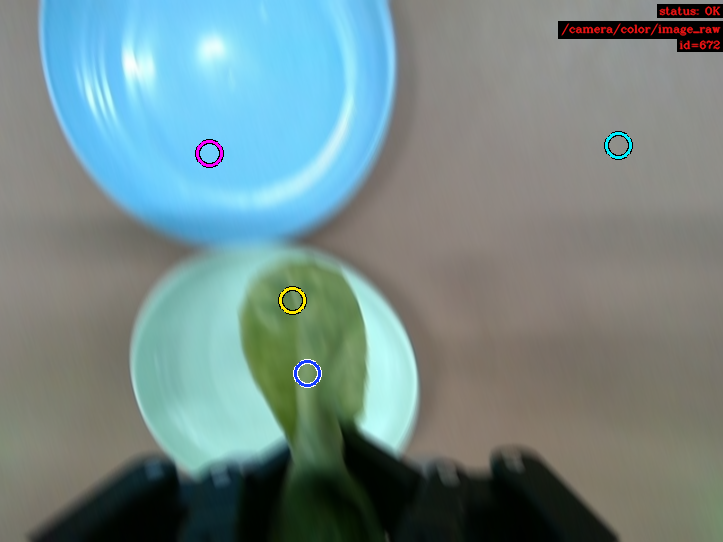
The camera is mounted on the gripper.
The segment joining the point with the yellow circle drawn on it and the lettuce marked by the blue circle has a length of 1.0in.
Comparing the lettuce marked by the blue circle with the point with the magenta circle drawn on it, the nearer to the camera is the lettuce marked by the blue circle.
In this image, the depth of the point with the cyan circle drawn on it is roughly 10.3in.
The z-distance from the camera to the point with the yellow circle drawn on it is 5.6in.
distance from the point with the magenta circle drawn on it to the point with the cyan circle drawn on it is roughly 10.0in
